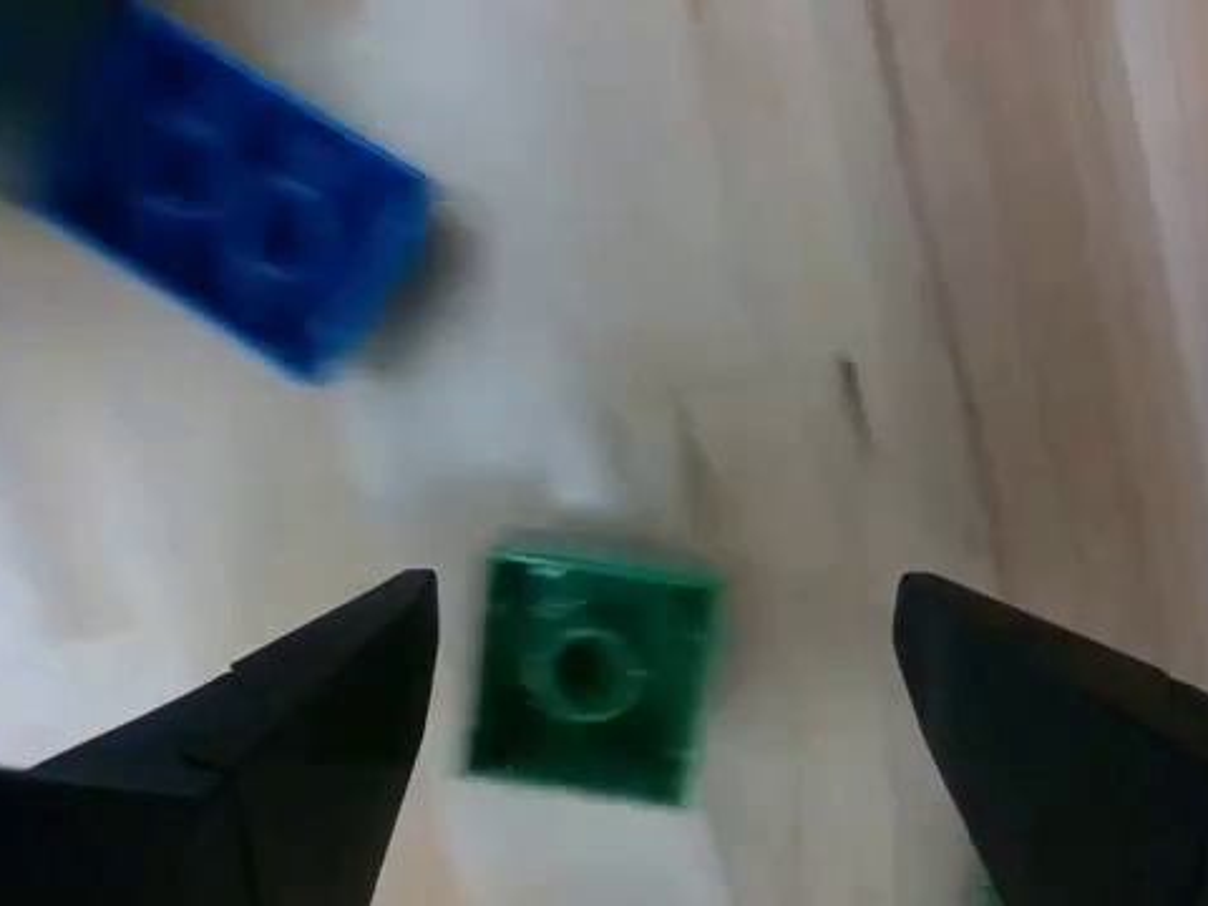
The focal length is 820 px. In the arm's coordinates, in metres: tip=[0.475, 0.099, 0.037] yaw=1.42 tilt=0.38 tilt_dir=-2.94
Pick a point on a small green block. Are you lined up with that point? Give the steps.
Small green block: at (600, 607)
Going straight down, the gripper lands at: (671, 592)
Offset right in the picture ≈ -0.011 m
Offset up in the picture ≈ -0.003 m
Picture right, in the arm's axes = (cos(yaw), sin(yaw)) = (cos(1.42), sin(1.42)) = (0.150, 0.989)
Picture up, in the arm's axes = (-sin(yaw), cos(yaw)) = (-0.989, 0.150)
Move = offset right × picture right + offset up × picture up = -0.011 × (0.150, 0.989) + (-0.003) × (-0.989, 0.150) = (0.001, -0.011) m
Goal = tip + move = (0.475, 0.099) + (0.001, -0.011) = (0.476, 0.088) m
Distance to move = √(0.001² + (-0.011)²) = 0.011 m
Lined up (within 0.02 m)? 0.011 < 0.02, so yes
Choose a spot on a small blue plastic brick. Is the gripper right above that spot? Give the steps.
Small blue plastic brick: at (210, 177)
Going straight down, the gripper lands at: (671, 592)
Offset right in the picture ≈ -0.064 m
Offset up in the picture ≈ 0.059 m
Picture right, in the arm's axes = (cos(yaw), sin(yaw)) = (cos(1.42), sin(1.42)) = (0.150, 0.989)
Picture up, in the arm's axes = (-sin(yaw), cos(yaw)) = (-0.989, 0.150)
Move = offset right × picture right + offset up × picture up = -0.064 × (0.150, 0.989) + 0.059 × (-0.989, 0.150) = (-0.068, -0.054) m
Goal = tip + move = (0.475, 0.099) + (-0.068, -0.054) = (0.407, 0.045) m
Distance to move = √((-0.068)² + (-0.054)²) = 0.087 m
Lined up (within 0.02 m)? 0.087 ≥ 0.02, so no
